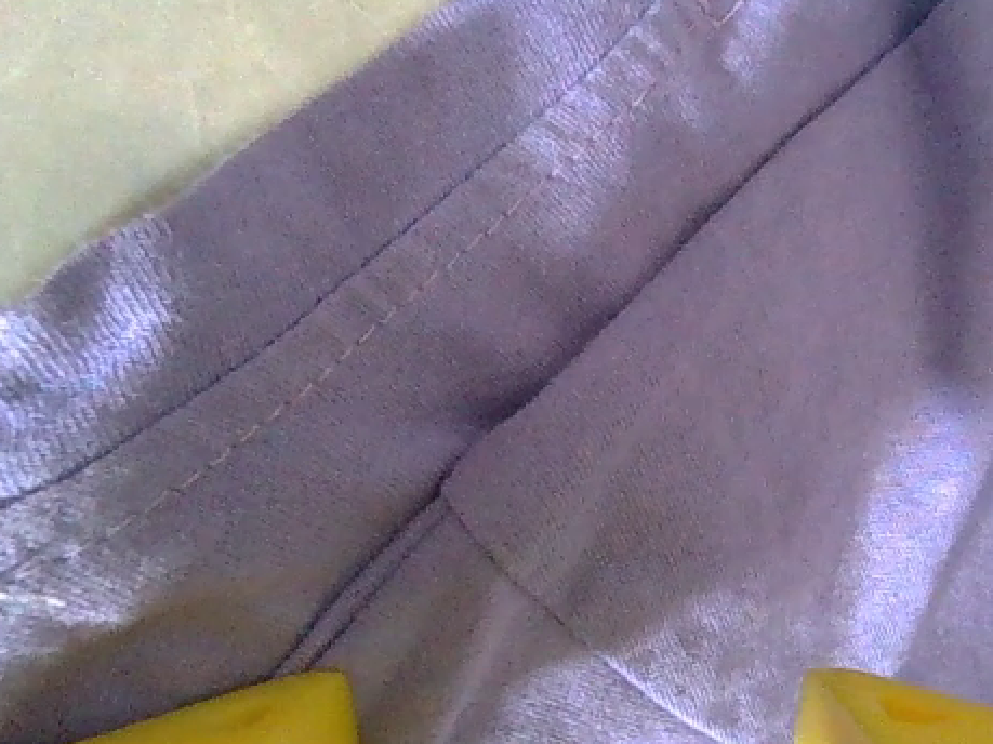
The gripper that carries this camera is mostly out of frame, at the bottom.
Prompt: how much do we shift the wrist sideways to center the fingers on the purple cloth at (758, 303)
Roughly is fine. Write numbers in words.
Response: Right: one inch

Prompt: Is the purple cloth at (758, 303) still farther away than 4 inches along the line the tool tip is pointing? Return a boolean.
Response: False

